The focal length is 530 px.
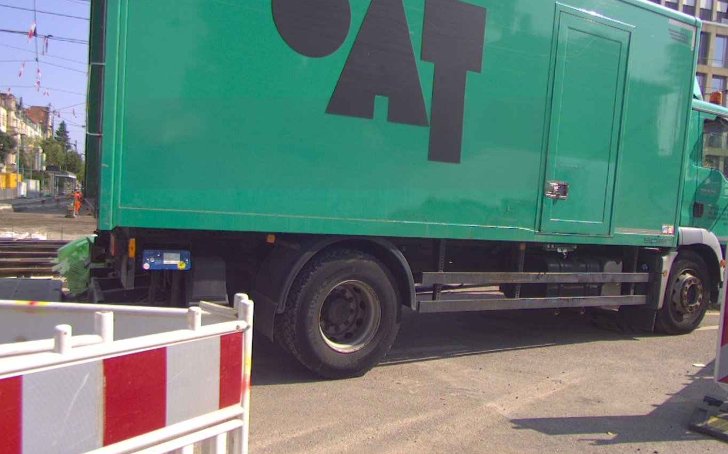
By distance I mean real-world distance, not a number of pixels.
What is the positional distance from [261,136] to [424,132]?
1.42 meters

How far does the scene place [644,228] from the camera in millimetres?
6373

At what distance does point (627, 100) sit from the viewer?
5826mm

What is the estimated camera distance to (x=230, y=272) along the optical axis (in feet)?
15.4

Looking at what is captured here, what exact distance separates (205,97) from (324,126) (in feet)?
3.05

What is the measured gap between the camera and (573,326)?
21.7ft

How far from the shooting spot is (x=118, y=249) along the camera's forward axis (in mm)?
3401

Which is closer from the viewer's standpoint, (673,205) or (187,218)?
(187,218)

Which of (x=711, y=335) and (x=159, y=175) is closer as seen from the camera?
(x=159, y=175)

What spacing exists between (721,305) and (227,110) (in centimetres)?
391

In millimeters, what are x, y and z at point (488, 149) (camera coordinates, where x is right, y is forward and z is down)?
(1109, 4874, -673)

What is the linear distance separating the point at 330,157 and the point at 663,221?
430cm

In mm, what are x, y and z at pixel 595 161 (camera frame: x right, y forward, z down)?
(2388, 5699, -658)

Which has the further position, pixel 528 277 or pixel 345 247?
pixel 528 277

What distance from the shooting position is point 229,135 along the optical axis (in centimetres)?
367

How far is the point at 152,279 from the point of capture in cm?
386

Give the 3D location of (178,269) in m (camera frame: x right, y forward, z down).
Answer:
(-1.41, 3.90, 0.31)

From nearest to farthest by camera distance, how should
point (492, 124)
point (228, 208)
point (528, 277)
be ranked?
1. point (228, 208)
2. point (492, 124)
3. point (528, 277)

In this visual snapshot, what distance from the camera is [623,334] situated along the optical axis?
6401mm

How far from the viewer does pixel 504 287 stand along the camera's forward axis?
6.12 meters

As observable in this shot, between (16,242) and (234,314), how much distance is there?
30.5ft

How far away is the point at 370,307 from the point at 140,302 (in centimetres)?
188

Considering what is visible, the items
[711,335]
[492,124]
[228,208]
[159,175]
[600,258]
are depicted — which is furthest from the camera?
[600,258]
